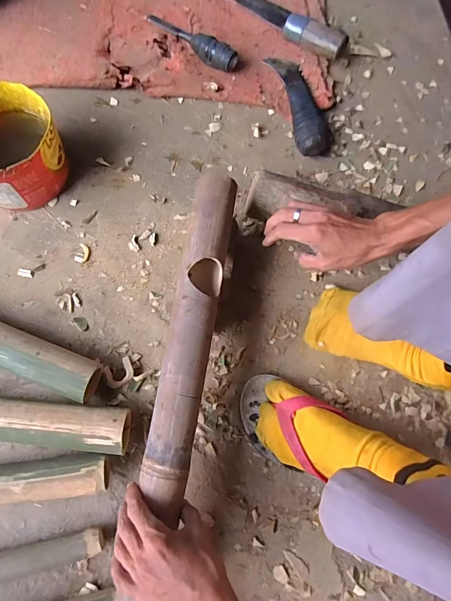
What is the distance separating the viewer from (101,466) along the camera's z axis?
418mm

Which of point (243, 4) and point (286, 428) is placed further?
point (243, 4)

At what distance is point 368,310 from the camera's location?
15.25 inches

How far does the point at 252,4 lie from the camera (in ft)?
2.216

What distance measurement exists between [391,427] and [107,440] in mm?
375

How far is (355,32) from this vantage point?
69.6cm

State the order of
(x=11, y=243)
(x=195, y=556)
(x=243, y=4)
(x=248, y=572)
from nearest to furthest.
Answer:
(x=195, y=556) → (x=248, y=572) → (x=11, y=243) → (x=243, y=4)

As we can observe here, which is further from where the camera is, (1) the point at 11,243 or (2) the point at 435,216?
(1) the point at 11,243

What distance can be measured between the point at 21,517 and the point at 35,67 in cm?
67.6

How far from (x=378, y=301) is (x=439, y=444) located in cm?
28.5

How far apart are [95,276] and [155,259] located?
91 millimetres

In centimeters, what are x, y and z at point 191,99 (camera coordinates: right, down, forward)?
(-6.2, -33.9, 62.3)

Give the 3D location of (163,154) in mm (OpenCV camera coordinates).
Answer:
(-105, -238, 597)

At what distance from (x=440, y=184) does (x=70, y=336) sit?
61.7 centimetres

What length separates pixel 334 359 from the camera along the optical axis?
542 millimetres

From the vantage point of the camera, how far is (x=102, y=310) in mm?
516

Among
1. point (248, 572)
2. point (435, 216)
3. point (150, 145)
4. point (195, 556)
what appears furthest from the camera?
point (150, 145)

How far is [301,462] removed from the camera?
1.556 ft

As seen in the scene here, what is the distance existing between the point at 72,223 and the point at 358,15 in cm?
63.4

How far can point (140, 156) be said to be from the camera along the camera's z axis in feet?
1.939

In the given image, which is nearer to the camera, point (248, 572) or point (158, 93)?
point (248, 572)

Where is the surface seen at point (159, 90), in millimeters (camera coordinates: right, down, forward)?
(-114, -351, 611)

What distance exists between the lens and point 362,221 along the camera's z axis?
1.505 feet
